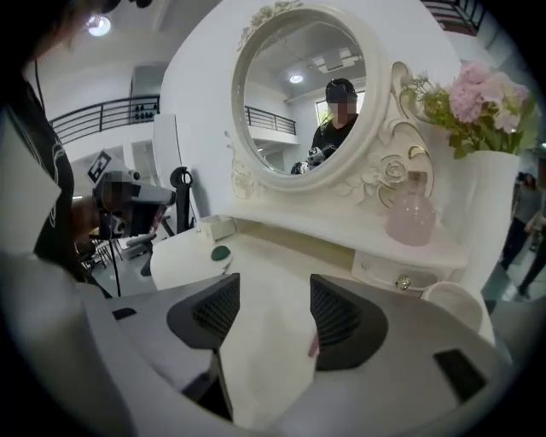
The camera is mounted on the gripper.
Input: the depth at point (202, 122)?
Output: Approximately 710 millimeters
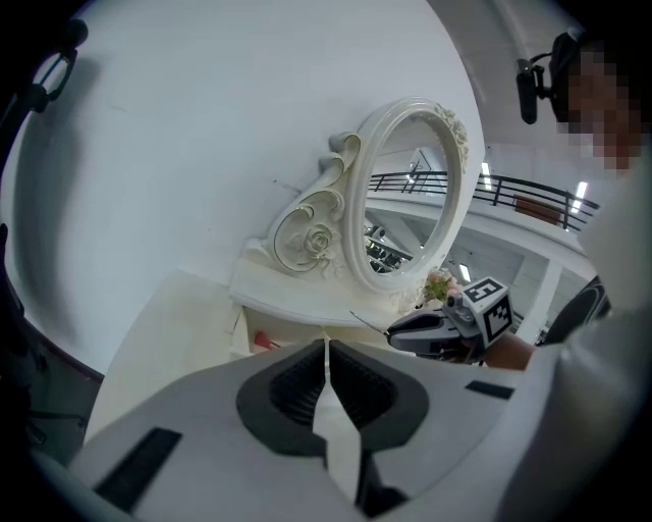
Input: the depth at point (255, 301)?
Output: Approximately 184 millimeters
